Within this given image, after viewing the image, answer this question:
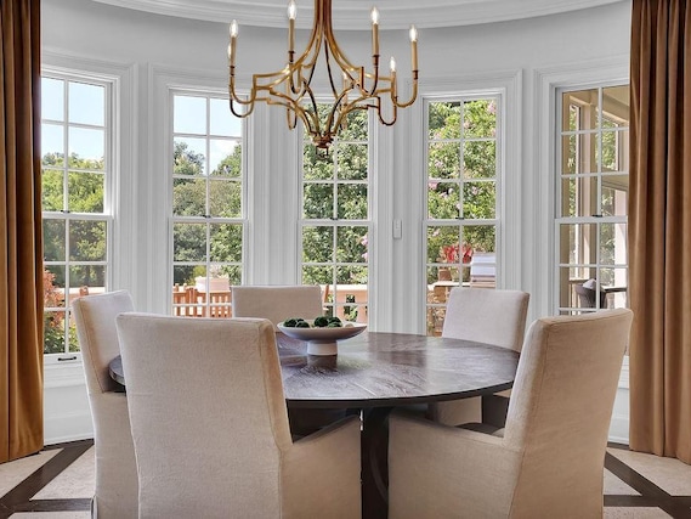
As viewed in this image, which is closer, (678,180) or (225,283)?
(678,180)

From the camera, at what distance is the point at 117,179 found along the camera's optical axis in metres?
4.06

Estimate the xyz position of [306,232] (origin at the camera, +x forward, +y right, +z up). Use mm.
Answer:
(4497, -264, 181)

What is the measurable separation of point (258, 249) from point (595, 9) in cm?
256

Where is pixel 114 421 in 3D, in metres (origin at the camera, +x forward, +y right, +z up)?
(2.34, -0.82, -0.57)

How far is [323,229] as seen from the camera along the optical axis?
4.51 meters

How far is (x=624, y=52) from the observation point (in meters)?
3.95

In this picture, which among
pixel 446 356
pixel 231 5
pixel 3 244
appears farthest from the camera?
pixel 231 5

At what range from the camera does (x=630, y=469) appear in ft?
11.2

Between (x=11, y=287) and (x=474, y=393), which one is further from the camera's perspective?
(x=11, y=287)

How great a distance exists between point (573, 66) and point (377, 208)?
4.93 feet

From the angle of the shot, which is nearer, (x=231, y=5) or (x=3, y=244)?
(x=3, y=244)

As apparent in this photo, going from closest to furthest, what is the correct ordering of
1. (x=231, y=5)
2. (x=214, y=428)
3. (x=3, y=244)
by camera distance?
(x=214, y=428), (x=3, y=244), (x=231, y=5)

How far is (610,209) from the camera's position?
4157mm

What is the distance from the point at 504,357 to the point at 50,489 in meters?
2.15

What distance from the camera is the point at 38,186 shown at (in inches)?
141

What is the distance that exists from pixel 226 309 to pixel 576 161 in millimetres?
2452

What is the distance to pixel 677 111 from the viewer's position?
3608 mm

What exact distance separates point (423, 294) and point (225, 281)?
132 cm

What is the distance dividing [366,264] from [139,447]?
105 inches

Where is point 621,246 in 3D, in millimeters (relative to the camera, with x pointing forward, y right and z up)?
(4118, 1701, 82)

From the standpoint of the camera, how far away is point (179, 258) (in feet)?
14.0

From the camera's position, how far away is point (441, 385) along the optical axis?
6.88 ft
